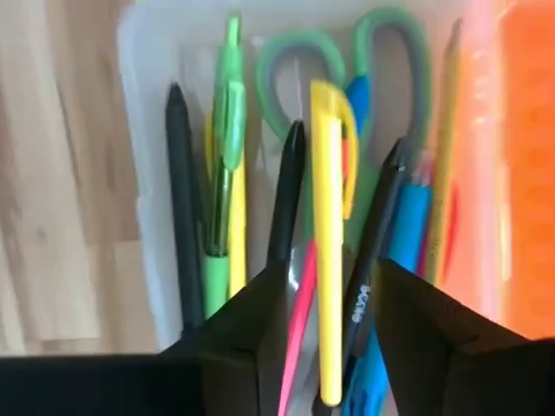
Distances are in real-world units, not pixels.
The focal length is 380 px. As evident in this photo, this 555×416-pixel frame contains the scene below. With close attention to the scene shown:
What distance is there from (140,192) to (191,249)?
4.5 cm

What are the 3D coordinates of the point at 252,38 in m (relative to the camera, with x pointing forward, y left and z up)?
(0.155, 0.010, 0.070)

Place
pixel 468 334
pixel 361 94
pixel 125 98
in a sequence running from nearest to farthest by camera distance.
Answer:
pixel 468 334 < pixel 361 94 < pixel 125 98

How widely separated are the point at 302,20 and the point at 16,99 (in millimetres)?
138

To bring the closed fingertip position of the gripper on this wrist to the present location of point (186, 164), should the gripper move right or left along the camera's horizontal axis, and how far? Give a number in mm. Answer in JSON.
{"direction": "left", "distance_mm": 52}

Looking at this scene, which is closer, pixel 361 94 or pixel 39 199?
pixel 361 94

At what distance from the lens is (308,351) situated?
0.172m

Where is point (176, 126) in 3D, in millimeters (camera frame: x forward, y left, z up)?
(152, 40, 33)

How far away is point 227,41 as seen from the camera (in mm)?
142

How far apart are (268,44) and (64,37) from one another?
9.6 cm

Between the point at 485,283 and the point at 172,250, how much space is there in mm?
139

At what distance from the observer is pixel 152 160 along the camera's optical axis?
0.177 metres

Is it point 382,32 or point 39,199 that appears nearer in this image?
point 382,32

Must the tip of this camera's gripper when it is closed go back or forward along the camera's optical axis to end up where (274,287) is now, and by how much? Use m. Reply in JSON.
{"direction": "back", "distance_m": 0.025}

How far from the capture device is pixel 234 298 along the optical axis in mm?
77

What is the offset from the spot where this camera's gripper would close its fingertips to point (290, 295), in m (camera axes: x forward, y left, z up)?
(0.056, 0.009, -0.020)

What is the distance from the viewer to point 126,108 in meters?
0.174

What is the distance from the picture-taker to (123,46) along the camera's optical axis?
0.559 feet

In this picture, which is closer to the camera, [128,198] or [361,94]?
[361,94]

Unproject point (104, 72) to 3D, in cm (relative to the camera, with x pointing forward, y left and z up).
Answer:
(17.3, 7.9, 6.2)

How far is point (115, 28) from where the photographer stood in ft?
0.556

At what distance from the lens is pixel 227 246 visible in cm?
15.7

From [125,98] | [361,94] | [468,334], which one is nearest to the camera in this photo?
[468,334]

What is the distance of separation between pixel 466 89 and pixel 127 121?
0.481 feet

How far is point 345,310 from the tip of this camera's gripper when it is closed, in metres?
0.058

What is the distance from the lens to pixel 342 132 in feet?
0.441

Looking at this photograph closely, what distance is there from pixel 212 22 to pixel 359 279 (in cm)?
12.8
